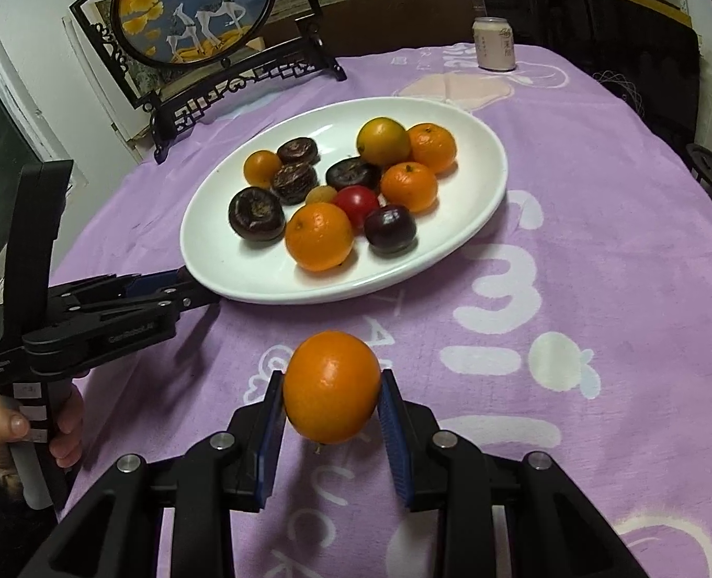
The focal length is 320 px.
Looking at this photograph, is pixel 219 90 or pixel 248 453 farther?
pixel 219 90

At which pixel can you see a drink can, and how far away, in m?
(496, 44), 0.354 m

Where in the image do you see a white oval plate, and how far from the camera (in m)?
(474, 165), 0.218 m

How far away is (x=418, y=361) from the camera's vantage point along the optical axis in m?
0.157

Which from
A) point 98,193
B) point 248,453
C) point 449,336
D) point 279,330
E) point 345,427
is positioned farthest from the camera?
point 98,193

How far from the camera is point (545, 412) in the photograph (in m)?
0.122

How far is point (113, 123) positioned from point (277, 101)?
1.200 metres

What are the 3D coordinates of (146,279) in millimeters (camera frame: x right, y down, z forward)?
(-155, -8, 204)

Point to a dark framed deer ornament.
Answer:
(203, 20)

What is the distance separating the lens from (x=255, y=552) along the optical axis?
0.109m

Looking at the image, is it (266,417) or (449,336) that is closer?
(266,417)

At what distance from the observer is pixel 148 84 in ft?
3.786

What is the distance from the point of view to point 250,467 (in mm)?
66

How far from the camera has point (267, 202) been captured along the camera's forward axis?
8.98 inches

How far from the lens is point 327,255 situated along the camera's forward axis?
0.595 feet

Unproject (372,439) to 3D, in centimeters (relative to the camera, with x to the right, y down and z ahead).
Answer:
(0.8, 7.1, 14.0)

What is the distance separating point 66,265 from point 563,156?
684mm

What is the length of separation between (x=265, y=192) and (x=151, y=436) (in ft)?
0.636

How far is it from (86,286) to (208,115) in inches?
20.87

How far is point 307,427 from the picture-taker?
0.099 meters
